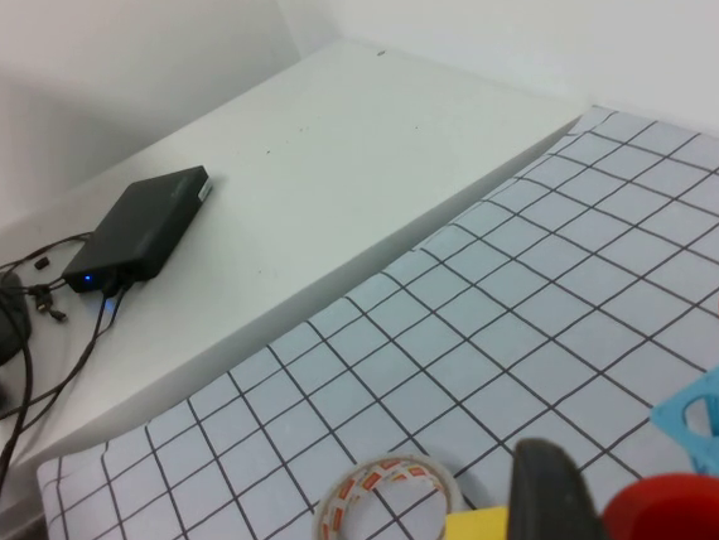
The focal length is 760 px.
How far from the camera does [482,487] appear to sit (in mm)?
448

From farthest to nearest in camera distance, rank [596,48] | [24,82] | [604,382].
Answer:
[24,82]
[596,48]
[604,382]

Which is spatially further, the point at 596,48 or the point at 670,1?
the point at 596,48

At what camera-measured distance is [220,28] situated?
4.708 ft

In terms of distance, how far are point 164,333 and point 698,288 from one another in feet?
1.54

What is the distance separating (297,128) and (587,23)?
1.455 feet

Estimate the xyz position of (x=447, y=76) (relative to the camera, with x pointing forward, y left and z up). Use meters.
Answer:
(0.970, -0.110, 0.244)

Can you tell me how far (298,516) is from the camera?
0.48 m

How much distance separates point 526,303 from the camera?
56.2cm

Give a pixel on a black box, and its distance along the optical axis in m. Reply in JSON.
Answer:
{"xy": [144, 226], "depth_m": 0.885}

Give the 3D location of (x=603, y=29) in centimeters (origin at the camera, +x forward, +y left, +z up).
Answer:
(68.6, -21.4, 21.2)

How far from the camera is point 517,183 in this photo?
69.6cm

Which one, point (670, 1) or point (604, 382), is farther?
point (670, 1)

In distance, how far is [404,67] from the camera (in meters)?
1.05

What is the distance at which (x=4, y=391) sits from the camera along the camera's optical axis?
74.7cm

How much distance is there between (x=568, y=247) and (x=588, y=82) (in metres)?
0.23

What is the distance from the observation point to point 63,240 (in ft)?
3.35

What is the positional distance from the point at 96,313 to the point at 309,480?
407 millimetres
